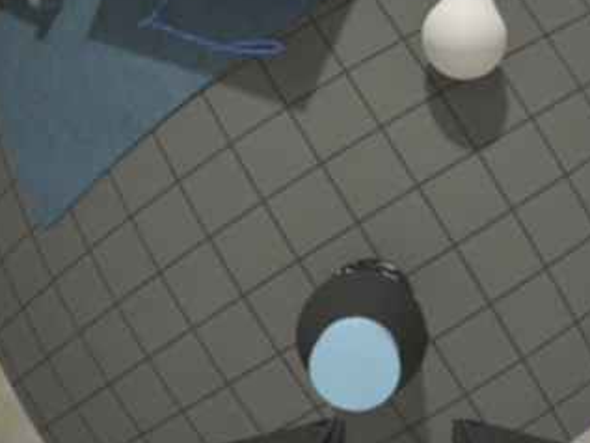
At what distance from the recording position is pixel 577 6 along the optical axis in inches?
10.54

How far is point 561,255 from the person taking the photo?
0.882ft

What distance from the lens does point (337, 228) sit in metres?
0.297

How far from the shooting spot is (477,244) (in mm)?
280

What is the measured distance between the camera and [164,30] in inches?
12.68

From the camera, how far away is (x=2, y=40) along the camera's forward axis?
1.168ft

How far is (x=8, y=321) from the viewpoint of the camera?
0.350 meters

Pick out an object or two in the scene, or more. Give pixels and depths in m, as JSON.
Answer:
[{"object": "bottle", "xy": [356, 345], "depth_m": 0.151}, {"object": "bulb", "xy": [466, 23], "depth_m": 0.234}]

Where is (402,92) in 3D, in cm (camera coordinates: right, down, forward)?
(6.7, -8.3, 29.1)

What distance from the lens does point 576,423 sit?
26.3 centimetres
